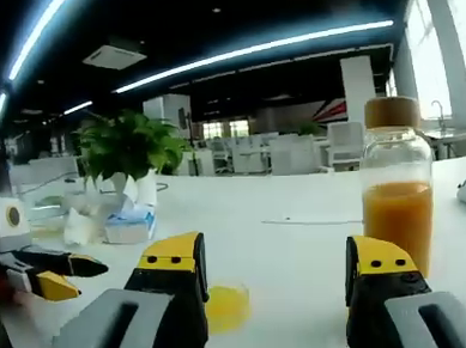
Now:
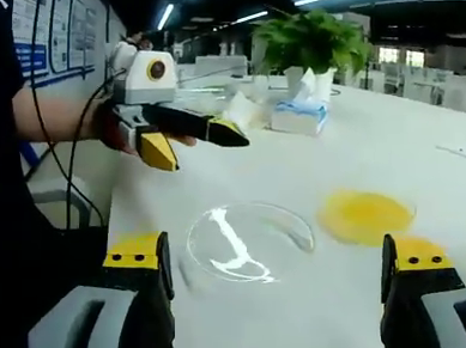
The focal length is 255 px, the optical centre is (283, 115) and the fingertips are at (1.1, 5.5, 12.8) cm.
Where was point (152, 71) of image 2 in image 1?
[11, 217]
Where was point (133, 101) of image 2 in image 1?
[4, 248]
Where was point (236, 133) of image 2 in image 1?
[95, 263]
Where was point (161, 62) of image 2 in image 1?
[15, 208]
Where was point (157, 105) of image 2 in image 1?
[23, 251]
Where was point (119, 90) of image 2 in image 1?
out of view
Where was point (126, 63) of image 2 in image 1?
out of view
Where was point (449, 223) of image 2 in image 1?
[283, 293]
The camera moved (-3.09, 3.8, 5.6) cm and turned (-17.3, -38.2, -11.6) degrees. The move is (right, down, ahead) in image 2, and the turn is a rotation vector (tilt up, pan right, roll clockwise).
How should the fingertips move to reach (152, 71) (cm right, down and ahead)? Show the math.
Match in image 1: (11, 217)
Lens distortion: too large to triangulate
Estimated depth ≈ 27.1 cm
Right of the camera ≈ -15.5 cm
Down from the camera ≈ -5.3 cm
Offset = (right, down, depth) - fingertips = (-15.5, -5.3, 27.1) - (1.1, 5.5, 12.8) = (-16.6, -10.8, 14.3) cm
Between the fingers? no
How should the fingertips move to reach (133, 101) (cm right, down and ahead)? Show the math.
Match in image 1: (4, 248)
Lens distortion: too large to triangulate
Estimated depth ≈ 25.7 cm
Right of the camera ≈ -17.2 cm
Down from the camera ≈ -1.7 cm
Offset = (right, down, depth) - fingertips = (-17.2, -1.7, 25.7) - (1.1, 5.5, 12.8) = (-18.3, -7.2, 12.9) cm
Between the fingers? no
